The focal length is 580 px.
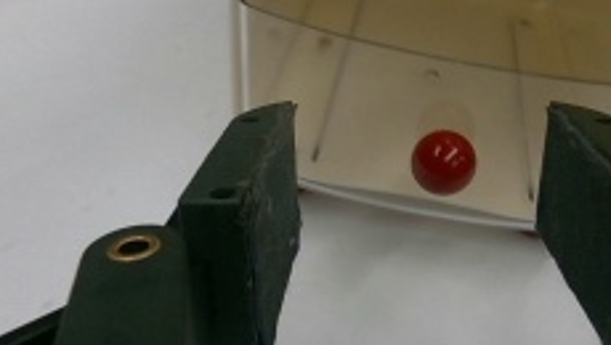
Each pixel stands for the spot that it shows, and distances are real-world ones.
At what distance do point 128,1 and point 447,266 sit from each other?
0.713ft

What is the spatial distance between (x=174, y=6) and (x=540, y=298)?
23.2 centimetres

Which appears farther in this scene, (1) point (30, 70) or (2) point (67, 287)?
(1) point (30, 70)

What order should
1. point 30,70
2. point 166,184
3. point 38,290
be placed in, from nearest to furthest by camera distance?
1. point 38,290
2. point 166,184
3. point 30,70

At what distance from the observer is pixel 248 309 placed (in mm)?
82

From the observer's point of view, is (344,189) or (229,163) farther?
(344,189)

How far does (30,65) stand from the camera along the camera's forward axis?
268 mm

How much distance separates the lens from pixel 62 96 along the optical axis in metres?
0.253

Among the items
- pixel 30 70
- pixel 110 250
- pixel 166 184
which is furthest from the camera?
pixel 30 70

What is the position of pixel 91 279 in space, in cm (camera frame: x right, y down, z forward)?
(-2.5, 1.3, 7.2)

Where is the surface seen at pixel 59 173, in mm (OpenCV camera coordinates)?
(-88, 0, 222)

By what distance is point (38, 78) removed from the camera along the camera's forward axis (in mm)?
261

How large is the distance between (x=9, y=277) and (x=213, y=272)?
13.5 centimetres

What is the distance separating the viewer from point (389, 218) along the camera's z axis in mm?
214

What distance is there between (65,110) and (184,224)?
189 mm

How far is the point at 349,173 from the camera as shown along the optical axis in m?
0.200

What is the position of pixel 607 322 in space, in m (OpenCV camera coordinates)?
(0.045, 0.022, 0.081)

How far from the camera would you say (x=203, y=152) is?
23.4cm

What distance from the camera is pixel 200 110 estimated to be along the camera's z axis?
0.252m

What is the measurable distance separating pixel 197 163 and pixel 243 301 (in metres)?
0.153

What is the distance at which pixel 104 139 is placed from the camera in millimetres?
237

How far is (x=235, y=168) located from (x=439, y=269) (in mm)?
129

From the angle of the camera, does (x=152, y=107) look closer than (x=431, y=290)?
No
